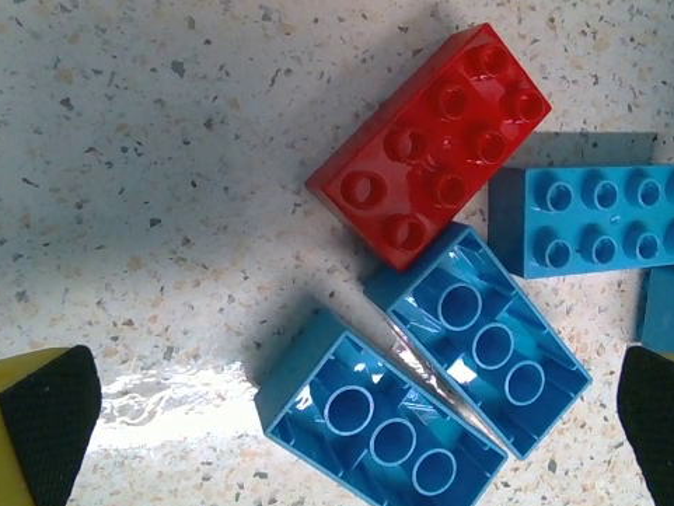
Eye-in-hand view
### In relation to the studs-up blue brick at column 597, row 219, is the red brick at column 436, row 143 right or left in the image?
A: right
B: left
B

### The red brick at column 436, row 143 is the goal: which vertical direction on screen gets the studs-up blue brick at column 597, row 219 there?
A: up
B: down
A

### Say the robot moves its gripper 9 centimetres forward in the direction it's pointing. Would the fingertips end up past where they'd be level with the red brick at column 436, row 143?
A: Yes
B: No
A

